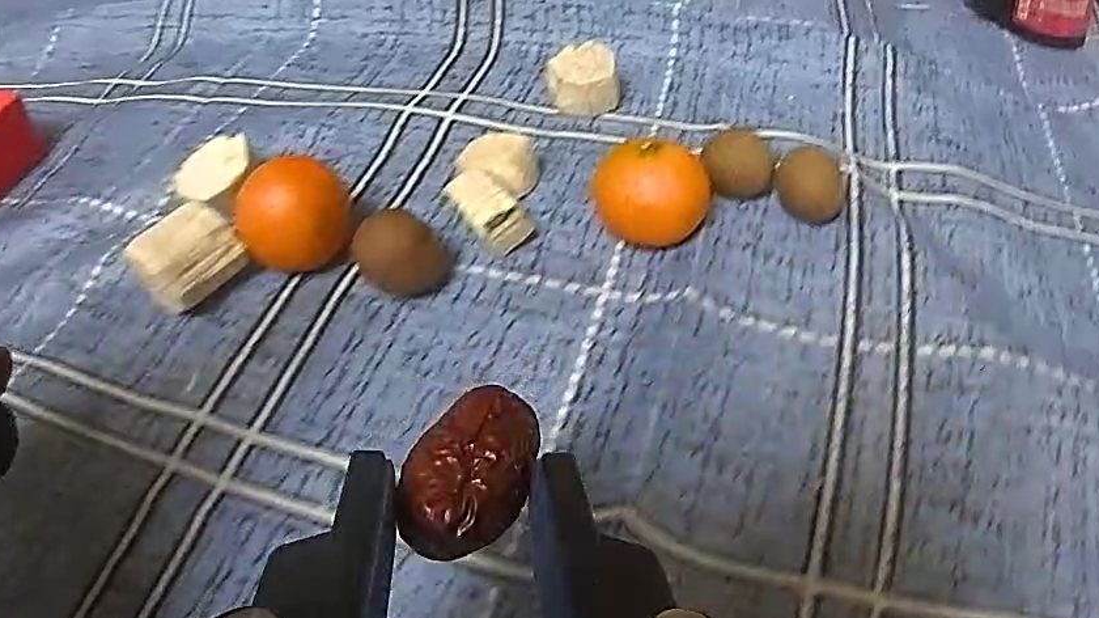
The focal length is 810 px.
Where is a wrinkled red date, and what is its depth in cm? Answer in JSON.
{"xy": [470, 470], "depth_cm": 11.4}
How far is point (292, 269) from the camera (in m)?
0.224
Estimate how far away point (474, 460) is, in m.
0.115
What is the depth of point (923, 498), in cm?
15.3
